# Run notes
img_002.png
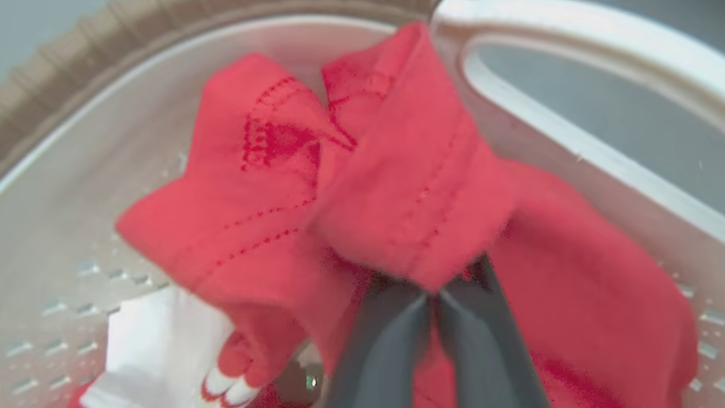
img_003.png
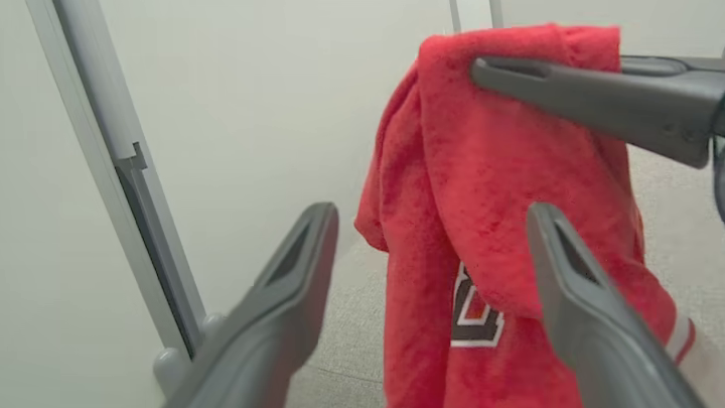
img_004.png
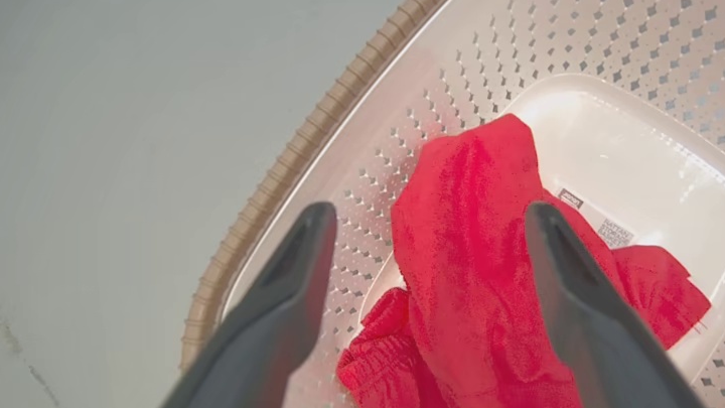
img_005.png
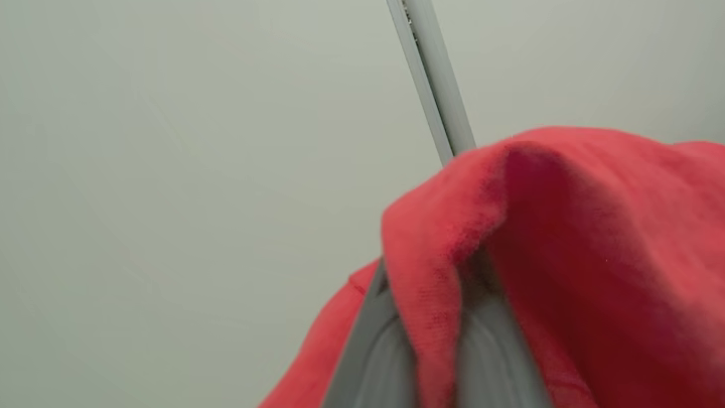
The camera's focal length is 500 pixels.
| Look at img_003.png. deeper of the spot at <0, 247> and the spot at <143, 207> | The spot at <143, 207>. |
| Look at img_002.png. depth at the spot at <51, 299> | 6 inches. |
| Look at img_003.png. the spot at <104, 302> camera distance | 25 inches. |
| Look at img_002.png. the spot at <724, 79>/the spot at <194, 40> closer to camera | The spot at <724, 79>. |
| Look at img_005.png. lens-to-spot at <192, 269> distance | 24 inches. |
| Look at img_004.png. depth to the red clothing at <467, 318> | 9 inches. |
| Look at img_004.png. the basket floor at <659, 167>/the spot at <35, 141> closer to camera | The basket floor at <659, 167>. |
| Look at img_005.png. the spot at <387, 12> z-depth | 28 inches. |
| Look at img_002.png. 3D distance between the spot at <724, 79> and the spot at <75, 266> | 7 inches. |
